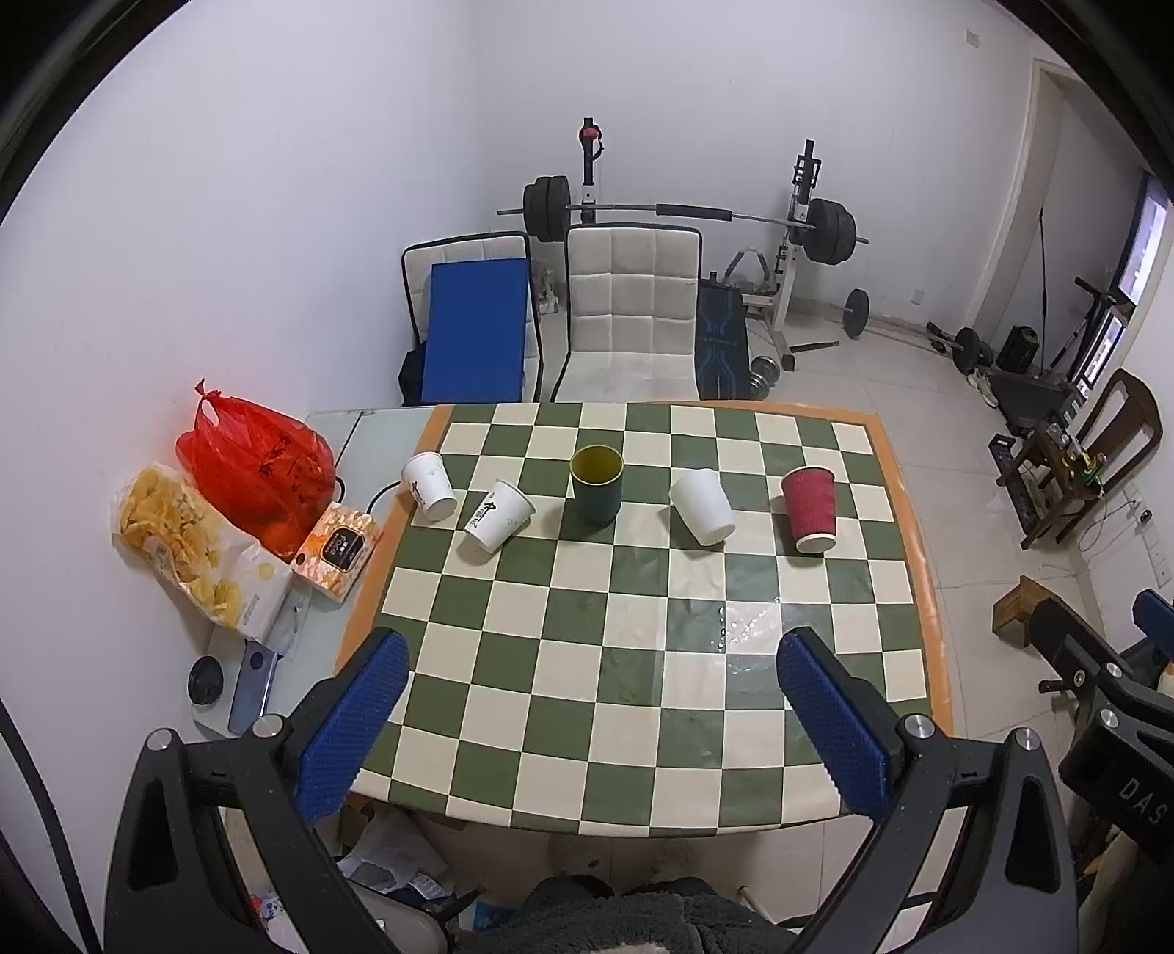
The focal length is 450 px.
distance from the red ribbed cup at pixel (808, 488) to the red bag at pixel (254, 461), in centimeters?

81.7

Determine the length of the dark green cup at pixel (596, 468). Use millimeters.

111

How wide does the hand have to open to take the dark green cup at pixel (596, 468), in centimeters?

6.2

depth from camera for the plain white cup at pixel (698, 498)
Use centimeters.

59.3

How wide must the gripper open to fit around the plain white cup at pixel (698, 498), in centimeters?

6.8

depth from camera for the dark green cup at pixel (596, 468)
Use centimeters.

61.5

